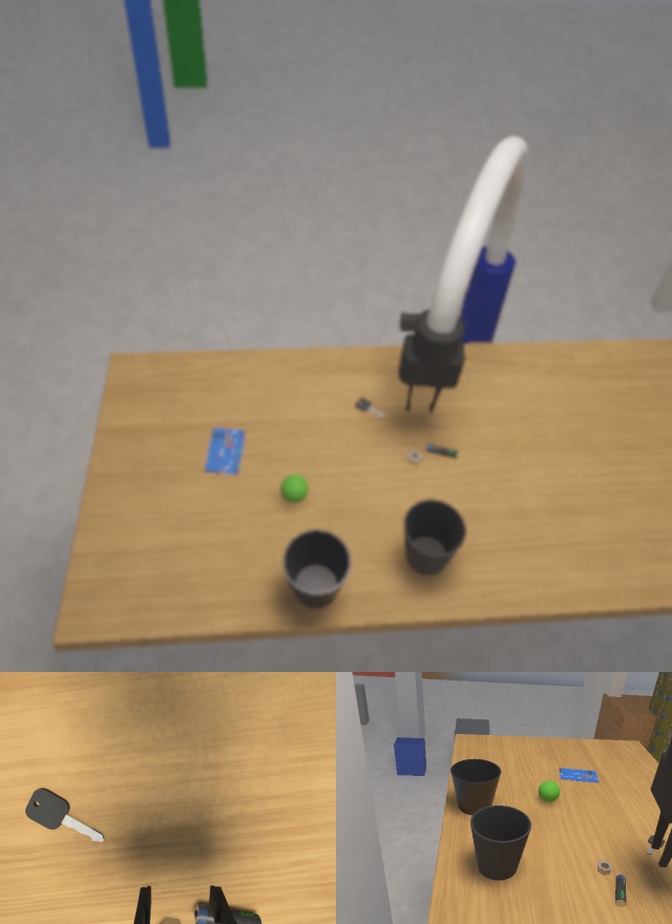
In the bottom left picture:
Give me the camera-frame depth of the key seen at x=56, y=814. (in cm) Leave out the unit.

14.6

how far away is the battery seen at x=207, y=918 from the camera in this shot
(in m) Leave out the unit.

0.159

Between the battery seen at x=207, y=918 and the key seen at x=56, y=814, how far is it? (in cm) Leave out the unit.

13.3

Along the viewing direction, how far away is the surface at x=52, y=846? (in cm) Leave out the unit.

15.6

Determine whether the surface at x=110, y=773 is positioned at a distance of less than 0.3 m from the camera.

yes

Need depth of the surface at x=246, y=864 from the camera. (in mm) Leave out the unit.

161

